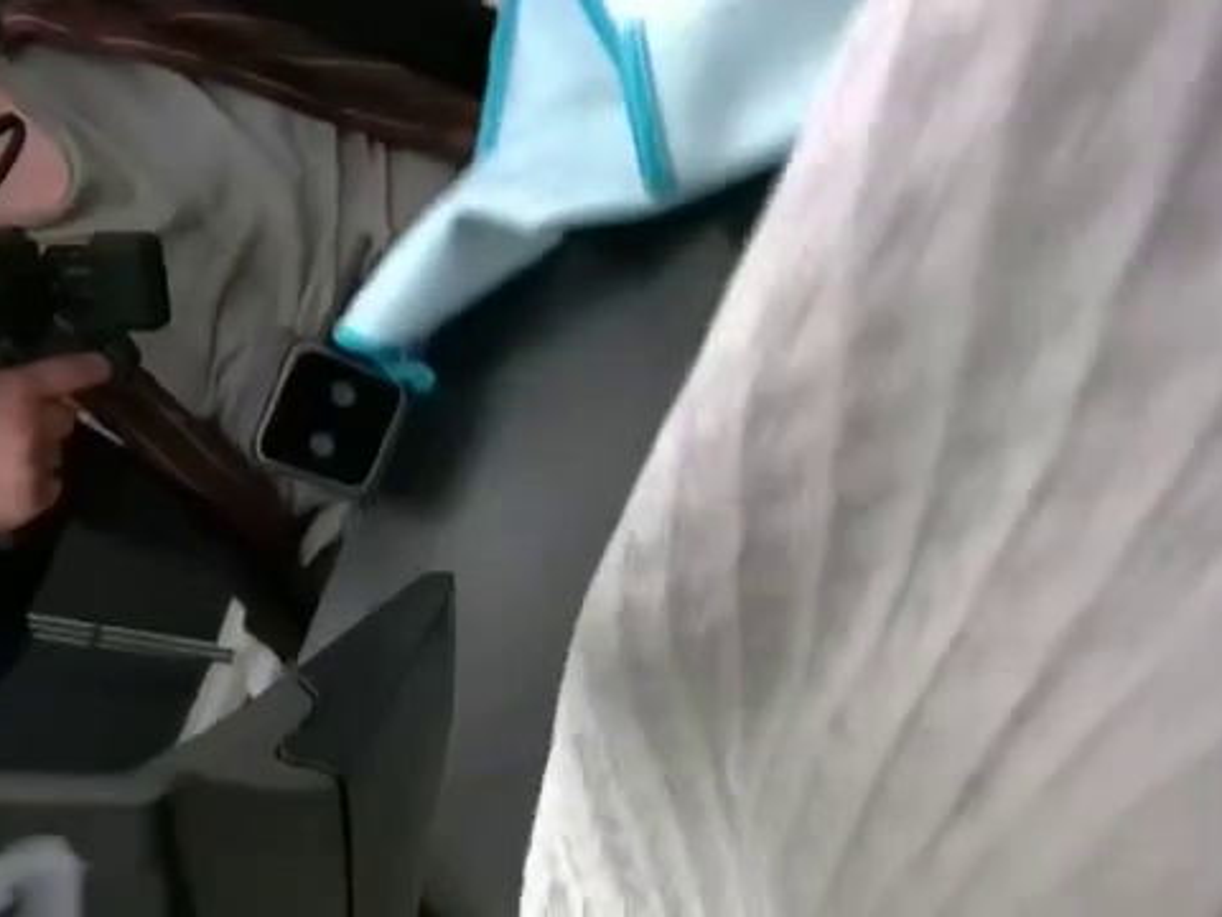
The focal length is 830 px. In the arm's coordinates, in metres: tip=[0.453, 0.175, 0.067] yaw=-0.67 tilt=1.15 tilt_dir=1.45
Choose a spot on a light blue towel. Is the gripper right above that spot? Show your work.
Light blue towel: at (650, 90)
Going straight down, the gripper lands at: (845, 686)
Gap right in the picture ≈ 0.005 m (measured parallel to the ground, though from here the point appears left of the landing spot)
Gap up in the picture ≈ 0.126 m
Picture right, in the arm's axes = (cos(yaw), sin(yaw)) = (cos(-0.67), sin(-0.67)) = (0.784, -0.621)
Picture up, in the arm's axes = (-sin(yaw), cos(yaw)) = (0.621, 0.784)
Move = gap right · picture right + gap up · picture up = 0.005 · (0.784, -0.621) + 0.126 · (0.621, 0.784) = (0.082, 0.096) m
New position = tip + move = (0.453, 0.175) + (0.082, 0.096) = (0.535, 0.271) m
Distance to move = √(0.082² + 0.096²) = 0.126 m
Lined up (within 0.02 m)? 0.126 ≥ 0.02, so no
